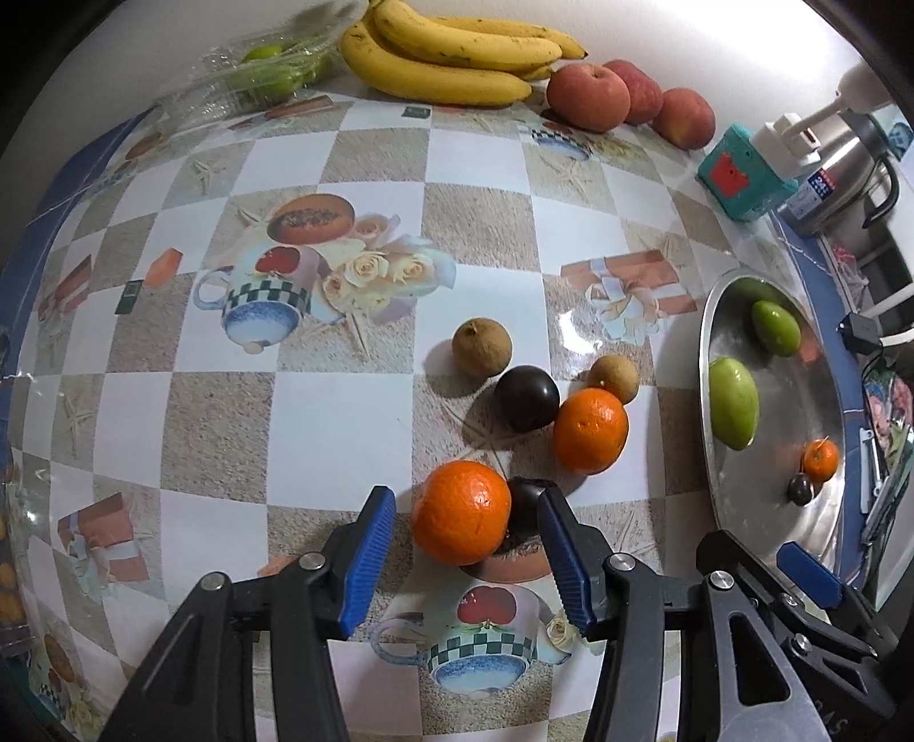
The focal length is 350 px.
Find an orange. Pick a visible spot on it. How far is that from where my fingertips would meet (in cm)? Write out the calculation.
Where the fingertips would meet: pixel (462, 493), depth: about 13.1 cm
Orange: pixel (458, 521), depth: about 11.0 cm
Forward = object depth - fingertip depth = 11.0 - 13.1 = -2.1 cm
Right of the fingertips: about -0.1 cm
Down from the fingertips: about 0.4 cm
Distance = sqrt(forward^2 + right^2 + down^2) = sqrt((-2.1)^2 + (-0.1)^2 + 0.4^2) = 2.1 cm
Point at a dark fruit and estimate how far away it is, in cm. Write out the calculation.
Position in the image: (528, 400)
Opposite edges: (512, 368), (542, 427)
Span in the image = sqrt((542 - 512)^2 + (427 - 368)^2) = 66 px
Physical span: about 2.7 cm
Distance = focal length * physical span / span in the image = 350 * 2.7 / 66 = 14.3 cm
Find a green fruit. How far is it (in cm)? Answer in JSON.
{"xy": [734, 395], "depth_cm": 14.7}
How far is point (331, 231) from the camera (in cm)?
16.7
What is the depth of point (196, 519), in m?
0.125
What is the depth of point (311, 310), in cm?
15.6
